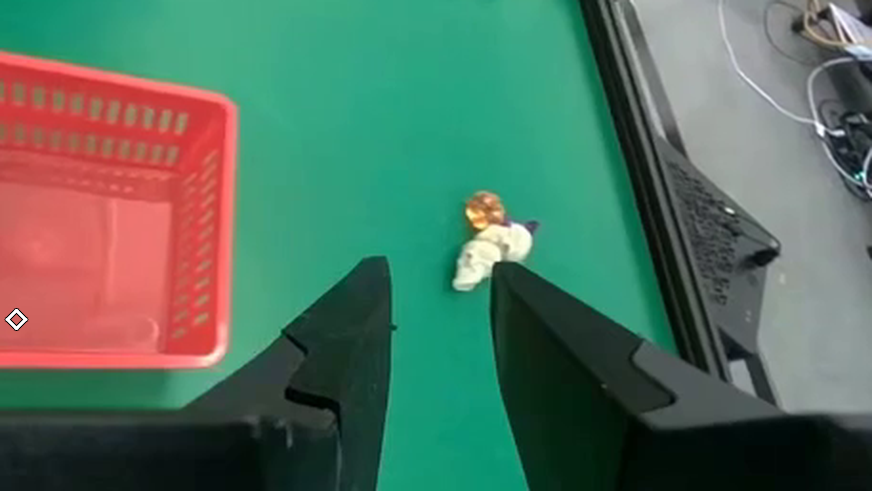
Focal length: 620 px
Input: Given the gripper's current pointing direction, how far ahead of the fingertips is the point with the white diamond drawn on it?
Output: 4.5 inches.
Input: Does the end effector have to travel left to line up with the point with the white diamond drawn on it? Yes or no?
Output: Yes.
